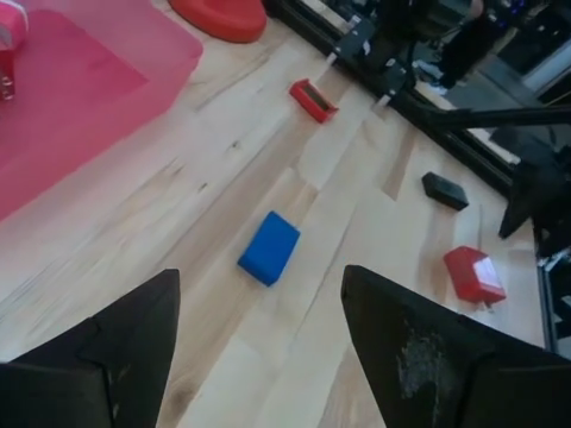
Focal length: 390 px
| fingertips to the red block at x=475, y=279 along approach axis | 0.28 meters. |
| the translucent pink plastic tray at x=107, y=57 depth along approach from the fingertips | 0.34 meters. |
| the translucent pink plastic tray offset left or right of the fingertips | Left by 0.14 meters. |
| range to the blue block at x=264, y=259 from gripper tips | 0.21 meters. |
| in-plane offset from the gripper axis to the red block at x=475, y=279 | Right by 0.26 meters; down by 0.15 meters. |
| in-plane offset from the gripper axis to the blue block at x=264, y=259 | Right by 0.02 meters; down by 0.09 meters. |
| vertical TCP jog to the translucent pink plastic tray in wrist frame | Up by 0.08 meters. |
